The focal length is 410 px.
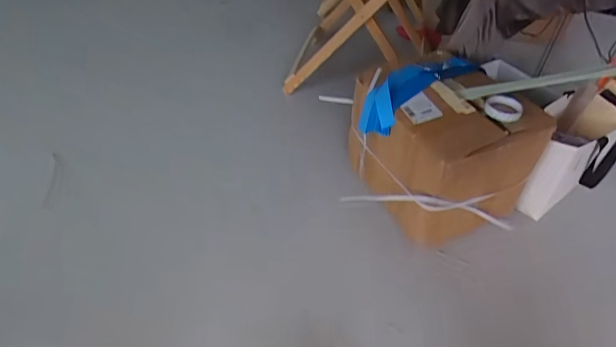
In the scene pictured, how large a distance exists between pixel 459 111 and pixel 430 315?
22.39 inches

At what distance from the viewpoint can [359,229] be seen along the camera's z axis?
3.680 feet

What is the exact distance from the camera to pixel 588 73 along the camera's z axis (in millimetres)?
1025

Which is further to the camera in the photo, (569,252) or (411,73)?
(569,252)

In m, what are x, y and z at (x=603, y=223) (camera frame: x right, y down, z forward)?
(0.891, 0.149, 1.241)

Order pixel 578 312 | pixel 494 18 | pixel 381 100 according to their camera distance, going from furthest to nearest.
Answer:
pixel 494 18, pixel 578 312, pixel 381 100

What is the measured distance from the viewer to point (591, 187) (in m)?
1.207

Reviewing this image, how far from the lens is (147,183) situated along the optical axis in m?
1.756

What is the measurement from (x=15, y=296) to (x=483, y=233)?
1.266m

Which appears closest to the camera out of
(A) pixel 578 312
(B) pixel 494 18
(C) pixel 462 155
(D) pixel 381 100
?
(C) pixel 462 155

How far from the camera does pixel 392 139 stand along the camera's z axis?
1.031 m

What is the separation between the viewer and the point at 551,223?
1.229 metres

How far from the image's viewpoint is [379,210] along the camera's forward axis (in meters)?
1.067

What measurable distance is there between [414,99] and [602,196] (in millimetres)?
698

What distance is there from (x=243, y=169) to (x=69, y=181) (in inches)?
32.08

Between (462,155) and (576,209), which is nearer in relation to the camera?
(462,155)

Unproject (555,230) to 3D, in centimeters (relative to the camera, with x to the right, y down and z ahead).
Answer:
(73.6, 16.9, 122.6)

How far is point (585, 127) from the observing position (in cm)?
119.3

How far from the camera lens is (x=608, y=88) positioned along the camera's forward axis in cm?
117.0

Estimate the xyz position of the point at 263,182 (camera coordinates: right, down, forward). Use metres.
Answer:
(-0.173, 0.035, 1.586)

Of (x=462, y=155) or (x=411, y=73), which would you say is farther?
(x=411, y=73)

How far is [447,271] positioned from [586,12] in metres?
0.951

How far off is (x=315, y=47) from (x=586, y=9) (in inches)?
44.68
